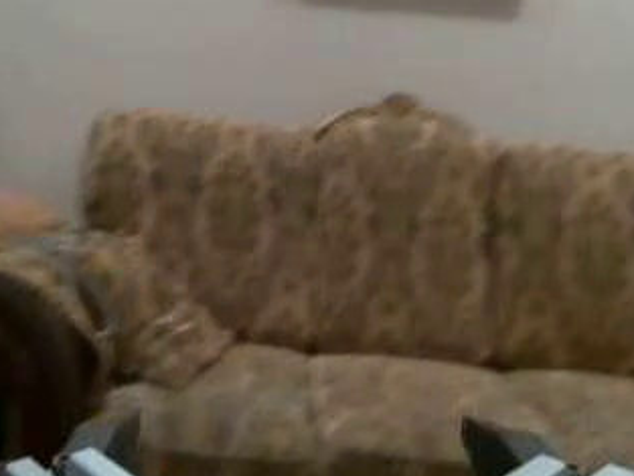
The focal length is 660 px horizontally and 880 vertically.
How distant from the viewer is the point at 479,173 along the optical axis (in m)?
2.097

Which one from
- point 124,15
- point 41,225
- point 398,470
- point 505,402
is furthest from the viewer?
point 124,15

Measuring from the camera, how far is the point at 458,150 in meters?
2.095

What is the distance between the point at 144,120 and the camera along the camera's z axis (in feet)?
6.661

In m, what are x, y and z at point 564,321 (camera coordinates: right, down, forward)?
(0.731, 0.183, 2.038)

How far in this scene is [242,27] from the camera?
7.520 ft

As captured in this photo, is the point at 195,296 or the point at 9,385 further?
the point at 195,296

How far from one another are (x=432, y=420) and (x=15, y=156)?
5.387 feet

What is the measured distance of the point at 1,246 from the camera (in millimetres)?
1833

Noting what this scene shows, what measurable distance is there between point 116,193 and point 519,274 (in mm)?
1247

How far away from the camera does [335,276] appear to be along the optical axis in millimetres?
2033

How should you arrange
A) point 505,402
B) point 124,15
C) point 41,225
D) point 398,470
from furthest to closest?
point 124,15 > point 41,225 > point 505,402 > point 398,470

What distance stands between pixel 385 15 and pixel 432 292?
0.768m

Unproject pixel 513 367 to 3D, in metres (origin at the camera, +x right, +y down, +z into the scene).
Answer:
(0.585, 0.290, 2.046)

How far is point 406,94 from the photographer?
2284 mm

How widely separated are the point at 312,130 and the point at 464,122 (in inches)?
22.59

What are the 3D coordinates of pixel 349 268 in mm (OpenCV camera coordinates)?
(94, 67, 2034)

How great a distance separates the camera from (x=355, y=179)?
206.2 centimetres

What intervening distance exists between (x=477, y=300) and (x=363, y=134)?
0.515 m

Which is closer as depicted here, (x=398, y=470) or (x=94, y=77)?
(x=398, y=470)

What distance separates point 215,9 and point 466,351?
120.3 centimetres

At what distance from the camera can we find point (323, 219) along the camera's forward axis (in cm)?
205.6
